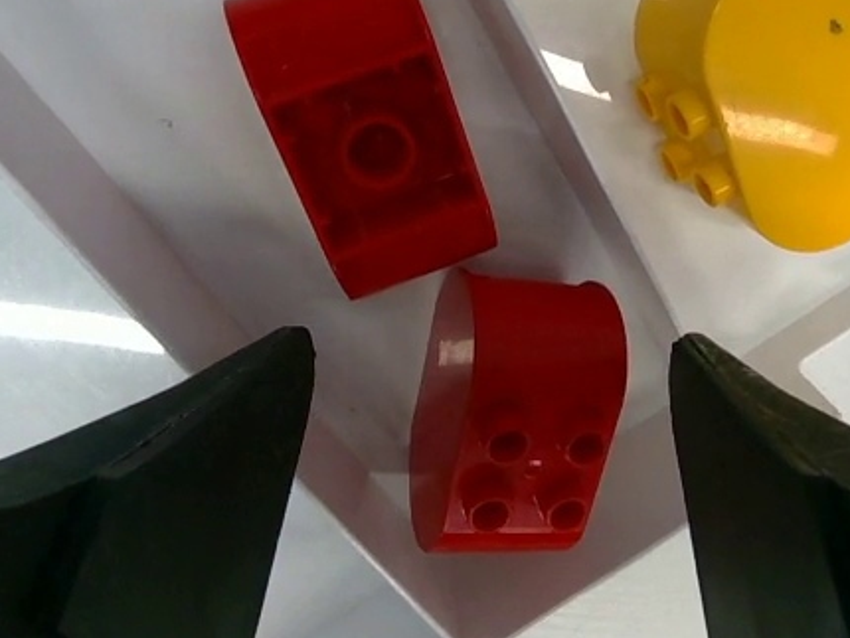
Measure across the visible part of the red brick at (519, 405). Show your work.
Actual span ~ 5.6 cm
Endpoints: (506, 551), (531, 279)
Span in pixels = sqrt((531 - 506)**2 + (551 - 279)**2) = 273 px
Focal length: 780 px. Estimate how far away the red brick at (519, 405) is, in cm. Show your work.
Distance from the camera = focal length * actual span / span in pixels = 780 * 5.6 / 273 = 16.0 cm
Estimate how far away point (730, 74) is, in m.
0.137
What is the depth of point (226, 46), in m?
0.142
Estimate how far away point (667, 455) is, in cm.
19.4
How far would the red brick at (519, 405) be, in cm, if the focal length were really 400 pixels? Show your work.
Distance from the camera = focal length * actual span / span in pixels = 400 * 5.6 / 273 = 8.2 cm
